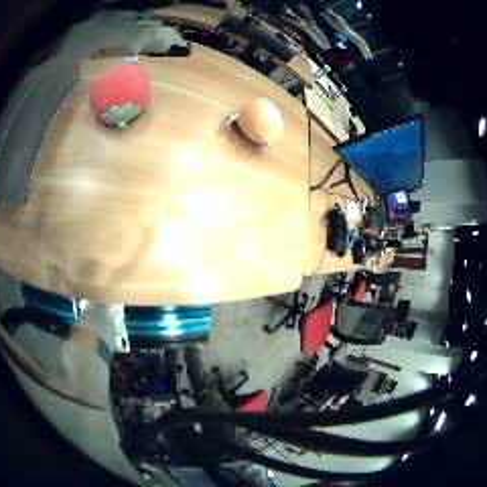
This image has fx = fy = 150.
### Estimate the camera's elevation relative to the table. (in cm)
31.2

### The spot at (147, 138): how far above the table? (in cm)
0.0

